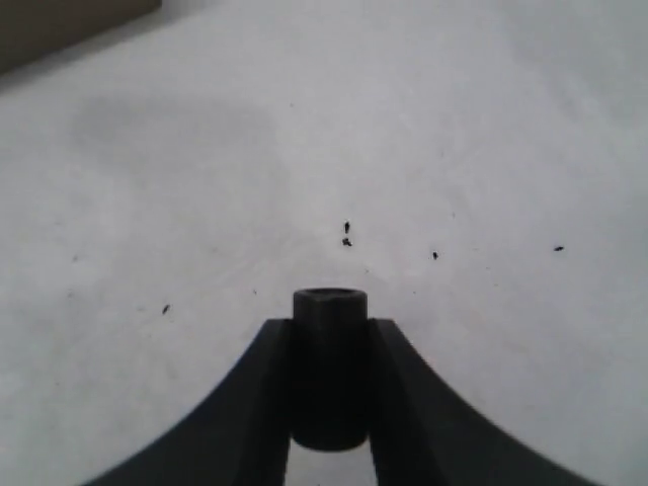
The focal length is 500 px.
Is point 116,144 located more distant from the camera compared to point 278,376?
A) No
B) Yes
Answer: B
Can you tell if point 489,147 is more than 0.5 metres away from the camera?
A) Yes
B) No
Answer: B
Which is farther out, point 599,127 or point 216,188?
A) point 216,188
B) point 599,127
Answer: B
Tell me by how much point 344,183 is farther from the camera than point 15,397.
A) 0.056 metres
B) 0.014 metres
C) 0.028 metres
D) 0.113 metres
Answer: A
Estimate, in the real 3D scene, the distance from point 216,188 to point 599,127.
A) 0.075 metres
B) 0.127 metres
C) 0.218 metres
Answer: C
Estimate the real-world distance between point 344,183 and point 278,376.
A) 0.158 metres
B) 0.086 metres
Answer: A
